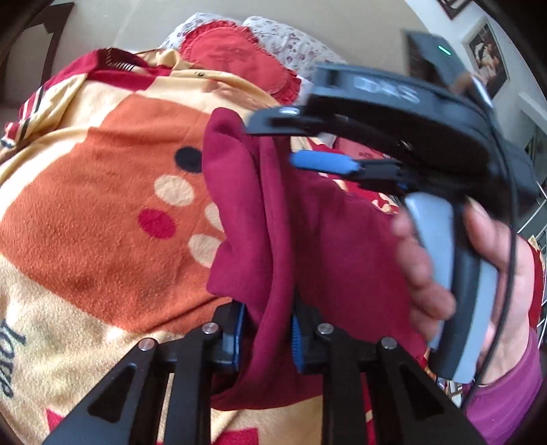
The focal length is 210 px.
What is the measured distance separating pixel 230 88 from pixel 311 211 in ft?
0.867

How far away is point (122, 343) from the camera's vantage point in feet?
0.307

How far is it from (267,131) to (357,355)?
11.6cm

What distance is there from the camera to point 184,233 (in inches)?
6.37

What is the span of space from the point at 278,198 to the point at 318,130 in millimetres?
44

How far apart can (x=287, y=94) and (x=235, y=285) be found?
67.9cm

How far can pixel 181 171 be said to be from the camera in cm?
17.9

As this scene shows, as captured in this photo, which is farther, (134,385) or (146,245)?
(146,245)

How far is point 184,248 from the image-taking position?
0.511 ft

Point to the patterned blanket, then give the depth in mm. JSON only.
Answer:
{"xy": [103, 212], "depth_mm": 119}

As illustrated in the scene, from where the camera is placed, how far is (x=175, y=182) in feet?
0.567

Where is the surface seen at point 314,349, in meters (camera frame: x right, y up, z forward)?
(0.020, -0.046, 0.072)

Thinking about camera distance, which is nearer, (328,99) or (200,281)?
(328,99)

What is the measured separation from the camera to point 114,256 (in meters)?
0.115

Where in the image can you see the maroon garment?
(308, 233)

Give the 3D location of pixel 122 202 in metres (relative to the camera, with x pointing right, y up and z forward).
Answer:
(-0.110, 0.025, 0.134)

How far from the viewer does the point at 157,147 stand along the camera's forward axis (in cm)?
16.9

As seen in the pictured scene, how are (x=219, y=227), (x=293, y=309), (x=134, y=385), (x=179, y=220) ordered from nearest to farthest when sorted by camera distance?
(x=134, y=385) < (x=293, y=309) < (x=179, y=220) < (x=219, y=227)

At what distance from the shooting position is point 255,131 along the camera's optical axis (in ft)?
0.362
